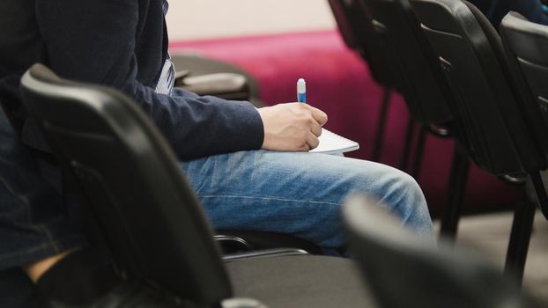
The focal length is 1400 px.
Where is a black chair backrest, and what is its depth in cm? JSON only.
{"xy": [129, 184], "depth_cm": 190.7}
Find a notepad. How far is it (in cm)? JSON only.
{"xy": [334, 143], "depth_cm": 258.1}
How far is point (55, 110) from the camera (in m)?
1.96
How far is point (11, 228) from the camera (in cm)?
224.5
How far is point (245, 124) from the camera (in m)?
2.46
